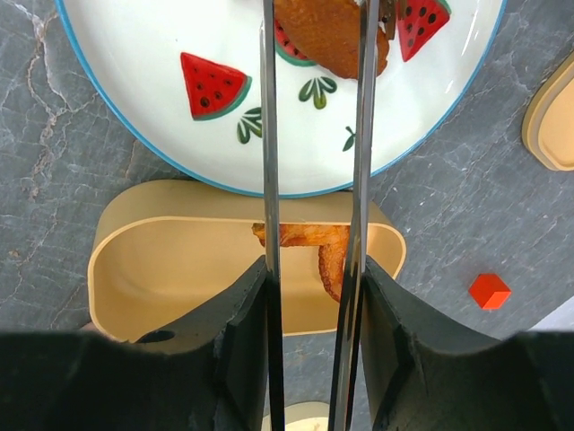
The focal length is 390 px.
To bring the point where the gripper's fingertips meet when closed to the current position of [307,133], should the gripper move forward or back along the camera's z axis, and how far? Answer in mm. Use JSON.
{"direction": "forward", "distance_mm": 75}

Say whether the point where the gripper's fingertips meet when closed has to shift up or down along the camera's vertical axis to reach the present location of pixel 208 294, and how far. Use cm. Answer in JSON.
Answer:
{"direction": "down", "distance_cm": 3.9}

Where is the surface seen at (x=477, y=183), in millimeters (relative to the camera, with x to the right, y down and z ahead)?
(153, -26, 299)

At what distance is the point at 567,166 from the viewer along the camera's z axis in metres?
0.297

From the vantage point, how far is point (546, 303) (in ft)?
1.527

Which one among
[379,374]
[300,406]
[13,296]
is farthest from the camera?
[300,406]

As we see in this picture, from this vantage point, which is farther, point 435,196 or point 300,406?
point 300,406

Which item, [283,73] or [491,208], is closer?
[283,73]

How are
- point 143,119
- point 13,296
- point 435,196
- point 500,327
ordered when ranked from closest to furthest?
point 143,119
point 13,296
point 435,196
point 500,327

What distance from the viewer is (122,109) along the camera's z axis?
0.179m

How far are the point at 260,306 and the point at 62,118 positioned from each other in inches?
5.99

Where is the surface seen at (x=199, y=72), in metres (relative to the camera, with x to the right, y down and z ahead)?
(-0.041, -0.068, 0.189)

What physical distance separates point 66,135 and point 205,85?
73mm

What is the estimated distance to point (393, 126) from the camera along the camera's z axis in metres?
0.231

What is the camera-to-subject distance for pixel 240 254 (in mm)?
271

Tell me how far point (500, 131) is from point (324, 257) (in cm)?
16.0

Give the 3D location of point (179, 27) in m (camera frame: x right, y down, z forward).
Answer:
(-0.047, -0.084, 0.176)

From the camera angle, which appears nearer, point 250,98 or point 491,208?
point 250,98

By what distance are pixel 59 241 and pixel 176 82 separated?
0.120 m

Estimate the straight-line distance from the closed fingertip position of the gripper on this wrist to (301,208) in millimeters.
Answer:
81

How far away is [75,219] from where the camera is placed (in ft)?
0.750

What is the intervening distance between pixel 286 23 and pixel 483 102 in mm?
155

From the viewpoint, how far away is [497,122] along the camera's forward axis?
26.7 cm

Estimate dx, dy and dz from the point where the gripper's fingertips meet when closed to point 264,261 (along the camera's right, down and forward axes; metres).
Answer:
(-0.019, -0.002, -0.017)

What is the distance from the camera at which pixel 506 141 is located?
0.918ft

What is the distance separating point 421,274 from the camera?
13.83 inches

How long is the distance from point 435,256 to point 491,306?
0.317ft
